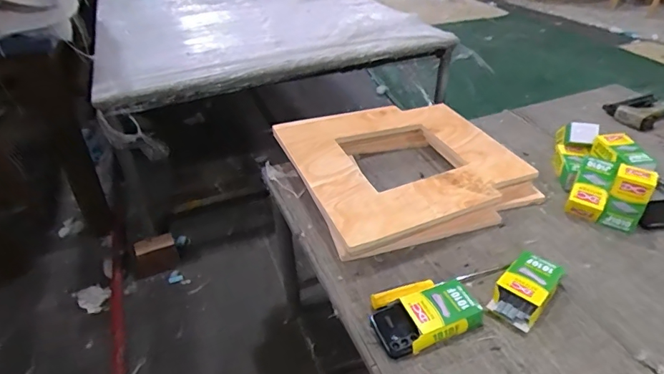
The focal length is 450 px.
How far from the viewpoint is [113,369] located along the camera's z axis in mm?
1303

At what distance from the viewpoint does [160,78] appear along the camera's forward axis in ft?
4.460

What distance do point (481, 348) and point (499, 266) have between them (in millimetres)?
193

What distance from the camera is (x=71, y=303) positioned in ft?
4.830

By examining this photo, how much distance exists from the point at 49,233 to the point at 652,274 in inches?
76.31

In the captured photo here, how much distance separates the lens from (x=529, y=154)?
1131 mm

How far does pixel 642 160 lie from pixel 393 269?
0.572 meters

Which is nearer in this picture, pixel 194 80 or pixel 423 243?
pixel 423 243

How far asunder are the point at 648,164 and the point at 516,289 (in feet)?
1.442

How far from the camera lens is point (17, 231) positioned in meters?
1.742

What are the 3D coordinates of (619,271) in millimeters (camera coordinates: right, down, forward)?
(519, 152, 821)

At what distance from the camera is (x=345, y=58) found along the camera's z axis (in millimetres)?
1474

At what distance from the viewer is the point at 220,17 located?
1.883 metres

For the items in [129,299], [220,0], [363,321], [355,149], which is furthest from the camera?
[220,0]

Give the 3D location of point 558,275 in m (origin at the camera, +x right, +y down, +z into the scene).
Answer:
(0.381, 0.149, 0.765)

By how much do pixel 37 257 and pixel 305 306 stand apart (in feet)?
3.327

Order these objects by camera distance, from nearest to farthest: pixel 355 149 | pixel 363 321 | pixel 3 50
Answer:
pixel 363 321, pixel 355 149, pixel 3 50

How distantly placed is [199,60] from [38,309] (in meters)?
0.969

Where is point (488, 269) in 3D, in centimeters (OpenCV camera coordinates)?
(28.4, 15.0, 82.5)

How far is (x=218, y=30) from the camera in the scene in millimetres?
1748

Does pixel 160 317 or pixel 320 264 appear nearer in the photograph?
pixel 320 264

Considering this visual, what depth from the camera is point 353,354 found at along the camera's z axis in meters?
1.235

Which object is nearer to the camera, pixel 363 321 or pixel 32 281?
pixel 363 321
